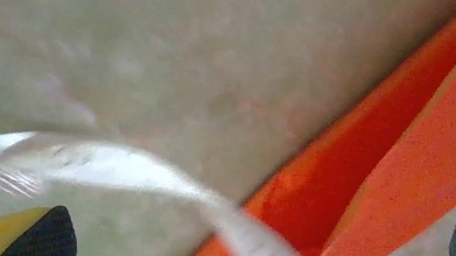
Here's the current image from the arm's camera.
Quick check: fingertips to the ribbon near (118, 161), along the approach axis, how far in mm? Answer in a sentence. The ribbon near (118, 161) is 115 millimetres ahead.
Is the ribbon near (118, 161) to your left, gripper-wise? Yep
